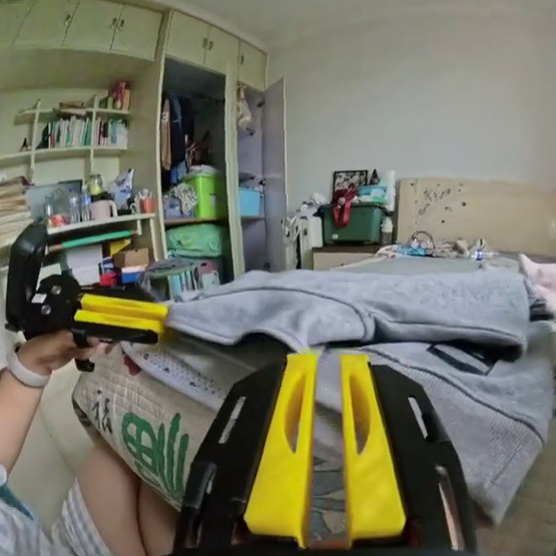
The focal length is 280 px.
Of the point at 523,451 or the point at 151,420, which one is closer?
the point at 523,451

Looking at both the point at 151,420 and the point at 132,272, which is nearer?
the point at 151,420

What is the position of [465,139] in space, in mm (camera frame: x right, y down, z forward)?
(1628, -1414, 2170)

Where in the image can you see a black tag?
[465, 357]

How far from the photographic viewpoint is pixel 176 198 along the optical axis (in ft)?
8.51

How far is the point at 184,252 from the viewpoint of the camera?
267.8 centimetres

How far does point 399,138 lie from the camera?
8.237 feet

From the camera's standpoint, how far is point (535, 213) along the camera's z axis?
1.84 m

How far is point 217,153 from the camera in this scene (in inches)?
114.51

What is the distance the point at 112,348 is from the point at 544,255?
9.618 feet

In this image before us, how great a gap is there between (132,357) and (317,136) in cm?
312.7

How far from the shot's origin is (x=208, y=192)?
9.288ft

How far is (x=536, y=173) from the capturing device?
5.990 ft

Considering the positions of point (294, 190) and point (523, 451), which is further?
point (294, 190)

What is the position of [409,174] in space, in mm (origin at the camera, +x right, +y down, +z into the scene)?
(1192, -1049, 2492)

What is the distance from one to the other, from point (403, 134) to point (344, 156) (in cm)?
63.5

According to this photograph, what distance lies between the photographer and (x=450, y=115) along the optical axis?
2.21 meters

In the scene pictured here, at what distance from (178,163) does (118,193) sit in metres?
0.61

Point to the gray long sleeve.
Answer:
(370,306)
